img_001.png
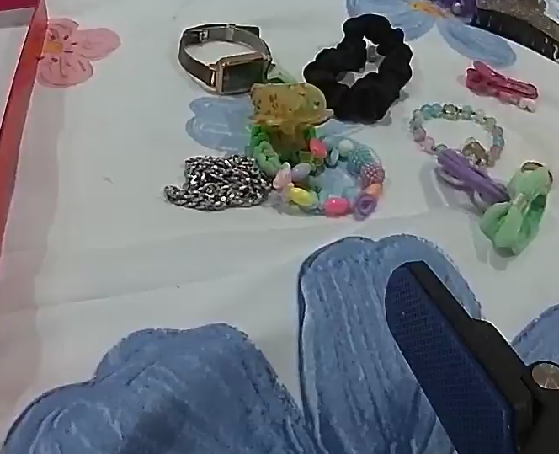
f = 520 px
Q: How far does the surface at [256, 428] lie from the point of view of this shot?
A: ~179 millimetres
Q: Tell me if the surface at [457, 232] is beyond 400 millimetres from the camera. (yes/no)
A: no
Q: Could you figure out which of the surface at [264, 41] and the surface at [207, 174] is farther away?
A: the surface at [264, 41]
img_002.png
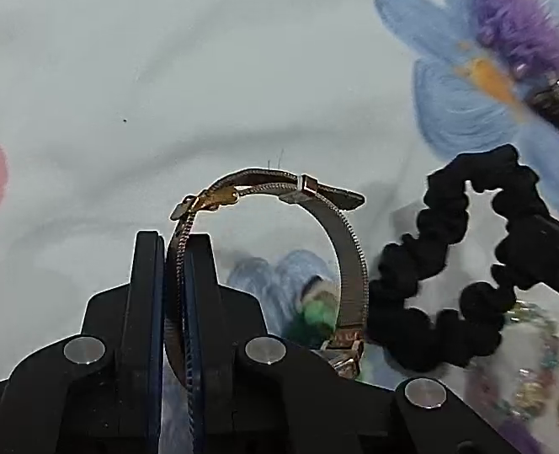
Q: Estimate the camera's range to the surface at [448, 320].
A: ~192 millimetres
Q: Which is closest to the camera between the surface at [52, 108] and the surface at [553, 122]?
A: the surface at [52, 108]
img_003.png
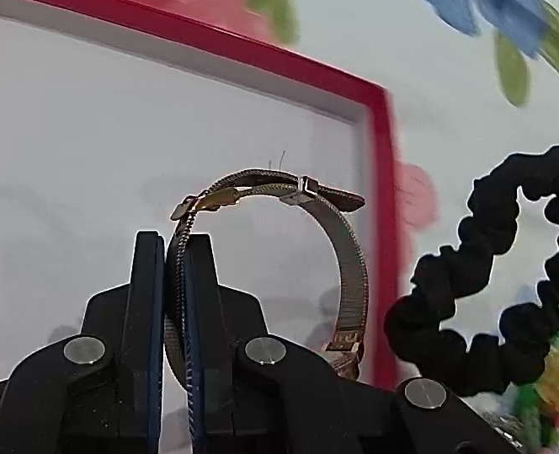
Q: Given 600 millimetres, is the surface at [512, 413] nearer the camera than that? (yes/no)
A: yes
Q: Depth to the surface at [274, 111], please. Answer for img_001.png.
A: ~274 millimetres
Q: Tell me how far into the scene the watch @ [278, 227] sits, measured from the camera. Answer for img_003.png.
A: ~225 millimetres
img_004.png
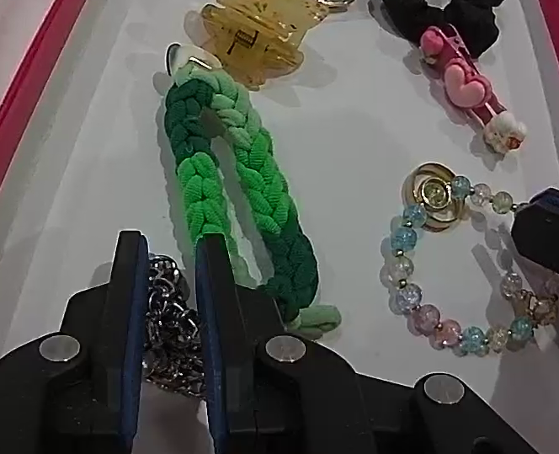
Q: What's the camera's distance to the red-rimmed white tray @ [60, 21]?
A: ~131 millimetres
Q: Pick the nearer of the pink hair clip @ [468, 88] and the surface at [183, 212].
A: the surface at [183, 212]
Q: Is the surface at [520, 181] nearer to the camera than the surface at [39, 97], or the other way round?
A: the surface at [39, 97]
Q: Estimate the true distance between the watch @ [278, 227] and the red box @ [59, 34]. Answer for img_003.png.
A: ~130 millimetres
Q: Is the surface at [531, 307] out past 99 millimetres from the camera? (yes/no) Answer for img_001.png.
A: yes
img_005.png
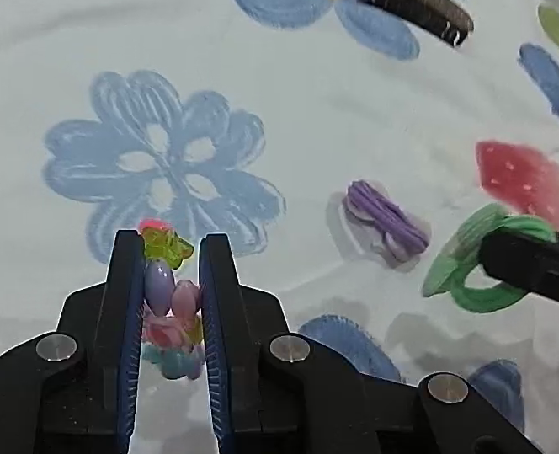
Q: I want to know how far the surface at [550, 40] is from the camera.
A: ~520 millimetres
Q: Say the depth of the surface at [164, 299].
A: ~123 millimetres
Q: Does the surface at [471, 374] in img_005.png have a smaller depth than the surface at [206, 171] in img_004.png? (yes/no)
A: no
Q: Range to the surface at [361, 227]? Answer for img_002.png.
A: ~204 millimetres
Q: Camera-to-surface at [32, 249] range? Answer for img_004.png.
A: ~126 millimetres
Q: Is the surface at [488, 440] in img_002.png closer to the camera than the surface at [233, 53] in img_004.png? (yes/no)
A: yes
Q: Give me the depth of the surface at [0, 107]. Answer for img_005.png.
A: ~211 millimetres
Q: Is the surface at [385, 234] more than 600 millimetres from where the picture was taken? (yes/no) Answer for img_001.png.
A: no
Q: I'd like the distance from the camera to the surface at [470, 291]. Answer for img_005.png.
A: ~201 millimetres
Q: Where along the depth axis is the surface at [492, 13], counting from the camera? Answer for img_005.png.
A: ~500 millimetres
